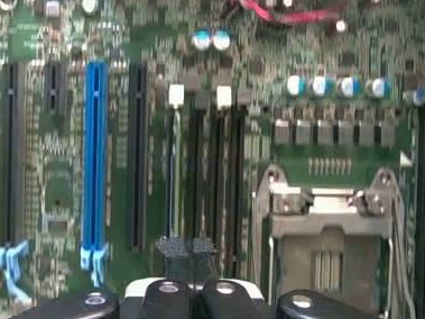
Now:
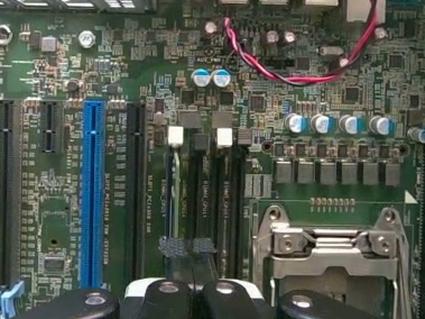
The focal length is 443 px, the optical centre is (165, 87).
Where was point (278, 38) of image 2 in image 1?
[276, 3]
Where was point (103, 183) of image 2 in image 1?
[106, 144]
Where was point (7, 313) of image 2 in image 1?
[12, 271]
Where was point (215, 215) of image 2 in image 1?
[215, 175]
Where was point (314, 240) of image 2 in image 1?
[312, 200]
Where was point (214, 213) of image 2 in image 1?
[214, 174]
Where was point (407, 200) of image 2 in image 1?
[402, 161]
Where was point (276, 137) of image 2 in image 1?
[274, 100]
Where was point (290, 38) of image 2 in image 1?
[289, 2]
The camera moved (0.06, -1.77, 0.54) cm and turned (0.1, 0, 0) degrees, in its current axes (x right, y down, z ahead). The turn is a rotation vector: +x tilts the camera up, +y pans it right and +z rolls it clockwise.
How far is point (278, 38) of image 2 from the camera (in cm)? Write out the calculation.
In image 1: (276, 3)
Lens distortion: small
Without the rotation = (276, 3) rotated by (-0.1, 0, 0) degrees = (276, 4)
Shift in y = 4 - 38 = -34 px
Pixels from centre = 4 - 87 = -83 px
Depth = (focal length * move down - pixels from centre * move ahead) / shift = (443 * (-1.77) - (-83) * 0.54) / (-34) = (-784.11 - (-44.82)) / (-34) = -739.29 / (-34) = 21.7 cm
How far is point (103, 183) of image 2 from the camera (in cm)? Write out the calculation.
In image 1: (106, 144)
Lens distortion: small
Without the rotation = (106, 144) rotated by (-0.1, 0, 0) degrees = (106, 145)
Shift in y = 145 - 183 = -38 px
Pixels from centre = 145 - 87 = 58 px
Depth = (focal length * move down - pixels from centre * move ahead) / shift = (443 * (-1.77) - 58 * 0.54) / (-38) = (-784.11 - 31.32) / (-38) = -815.43 / (-38) = 21.5 cm
